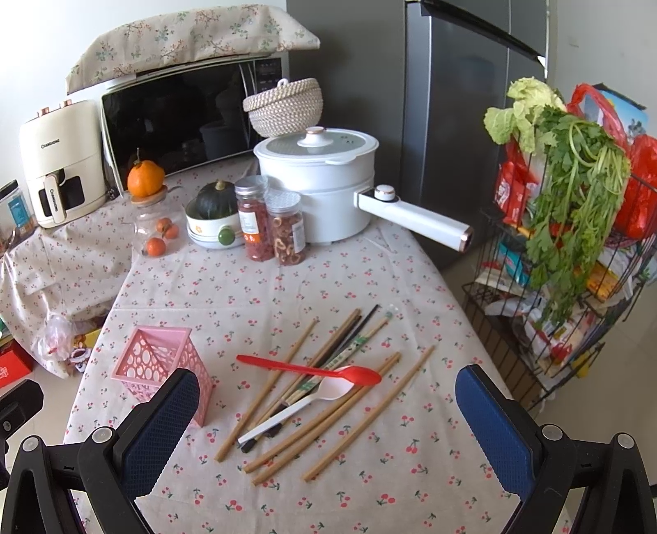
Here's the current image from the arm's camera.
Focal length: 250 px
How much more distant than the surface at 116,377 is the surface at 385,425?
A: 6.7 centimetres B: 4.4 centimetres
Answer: A
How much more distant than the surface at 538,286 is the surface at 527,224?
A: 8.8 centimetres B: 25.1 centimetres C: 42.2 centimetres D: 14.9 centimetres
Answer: A
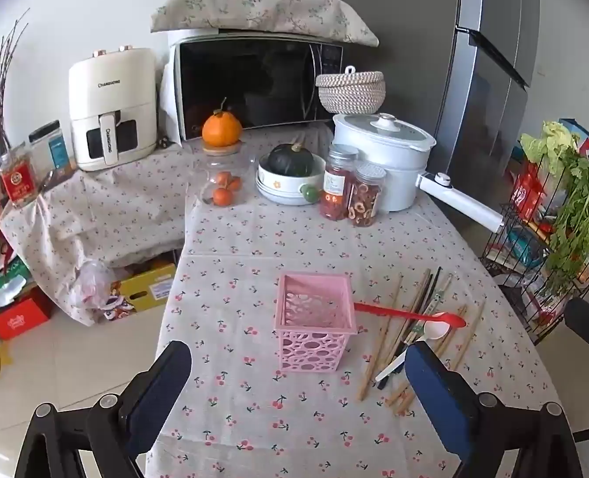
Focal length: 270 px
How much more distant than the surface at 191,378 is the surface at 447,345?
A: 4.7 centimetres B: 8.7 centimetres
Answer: A
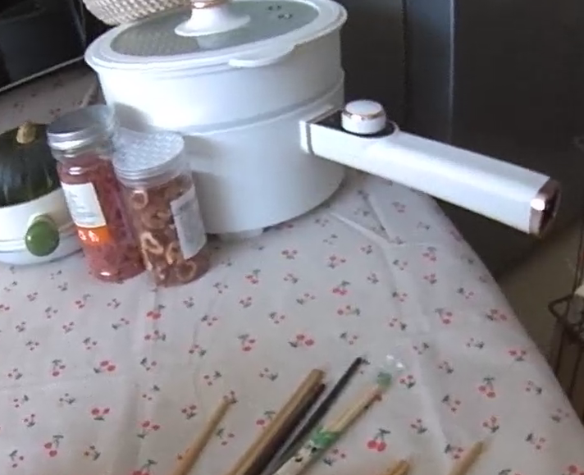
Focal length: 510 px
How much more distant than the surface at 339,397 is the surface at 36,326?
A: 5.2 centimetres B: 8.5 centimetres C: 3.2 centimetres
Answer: B
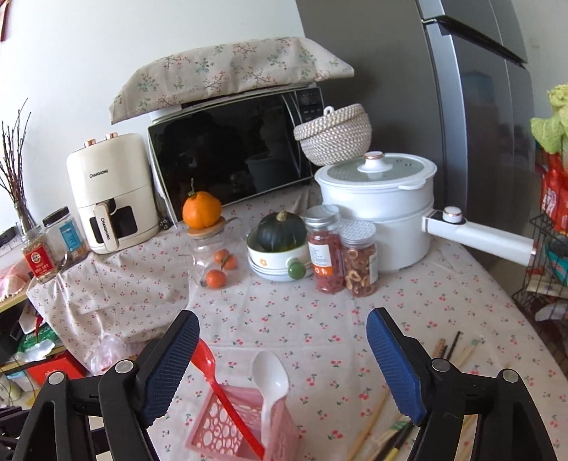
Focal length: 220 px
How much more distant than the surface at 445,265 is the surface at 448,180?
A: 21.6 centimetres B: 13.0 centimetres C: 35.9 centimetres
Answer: B
